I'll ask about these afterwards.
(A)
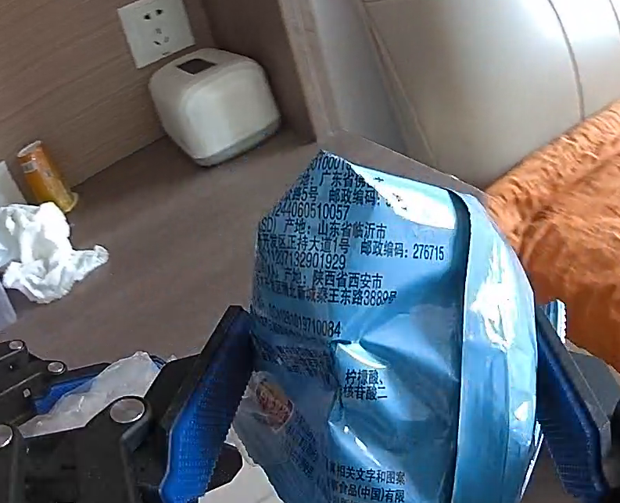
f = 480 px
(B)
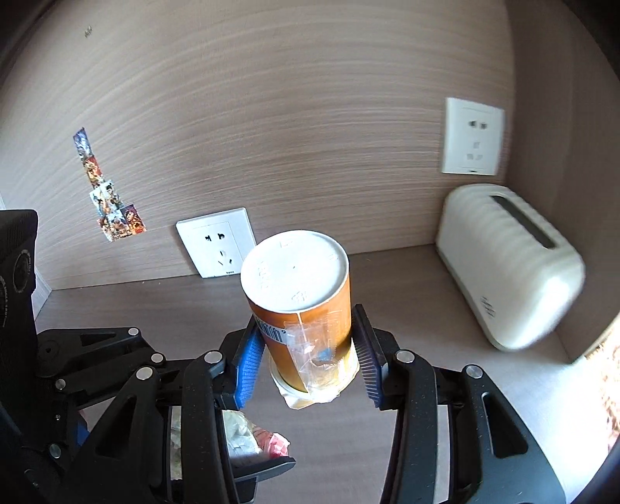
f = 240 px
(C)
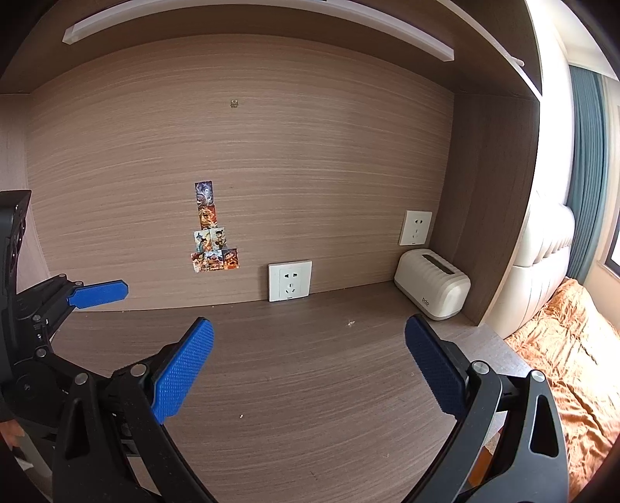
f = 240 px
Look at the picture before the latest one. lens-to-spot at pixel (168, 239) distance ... 27.9 cm
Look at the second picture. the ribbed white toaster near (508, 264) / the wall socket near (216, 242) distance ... 31.1 cm
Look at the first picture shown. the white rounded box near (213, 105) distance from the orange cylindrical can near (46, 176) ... 23.6 cm
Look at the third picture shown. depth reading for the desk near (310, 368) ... 33.8 cm
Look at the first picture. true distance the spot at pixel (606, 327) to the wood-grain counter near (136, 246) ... 57.4 cm
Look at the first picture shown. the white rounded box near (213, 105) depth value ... 47.3 cm
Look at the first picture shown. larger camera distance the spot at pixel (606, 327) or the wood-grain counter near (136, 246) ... the spot at pixel (606, 327)
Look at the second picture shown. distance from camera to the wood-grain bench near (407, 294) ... 24.4 cm
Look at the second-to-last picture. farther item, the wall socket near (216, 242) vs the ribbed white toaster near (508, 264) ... the wall socket
